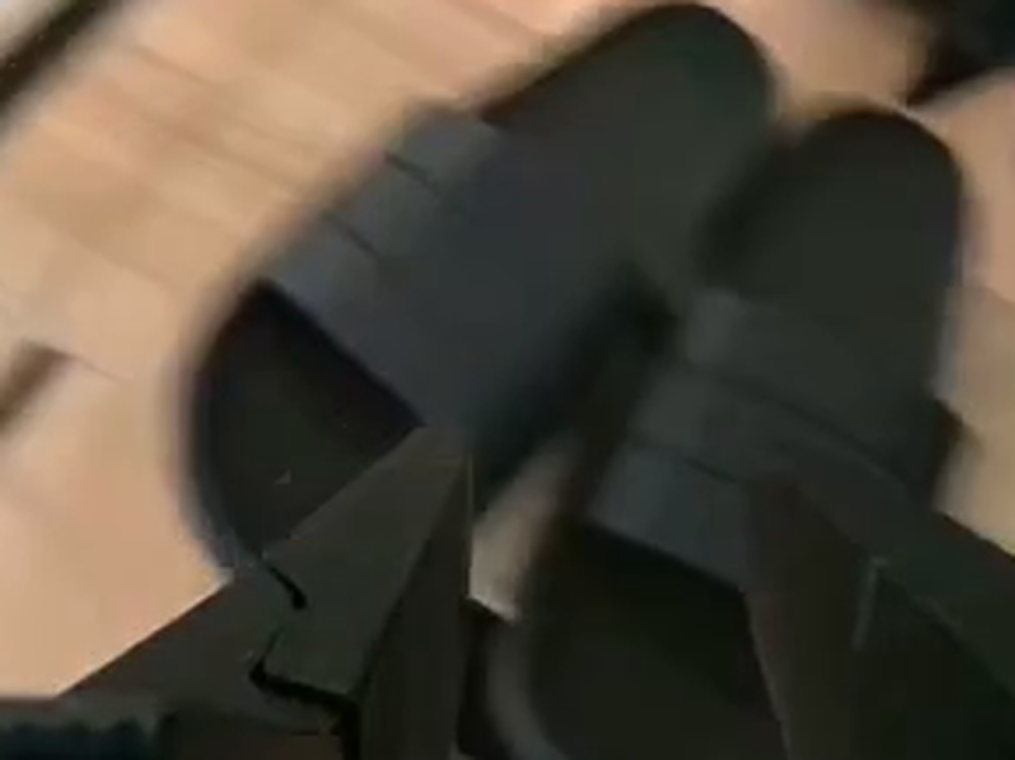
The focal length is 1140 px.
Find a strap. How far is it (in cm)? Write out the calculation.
Location: (456, 267)
Edge pixels: (361, 179), (570, 360)
Size in pixels = sqrt((570 - 361)^2 + (360 - 179)^2) = 276 px
Real size: about 7.8 cm
Depth = focal length * real size / size in pixels = 1140 * 7.8 / 276 = 32.2 cm
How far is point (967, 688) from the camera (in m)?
0.064
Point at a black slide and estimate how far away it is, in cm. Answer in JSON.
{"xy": [789, 380], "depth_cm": 29.6}
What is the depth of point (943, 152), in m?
0.410
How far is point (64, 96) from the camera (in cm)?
36.7
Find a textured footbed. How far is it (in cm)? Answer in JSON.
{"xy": [635, 723], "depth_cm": 28.5}
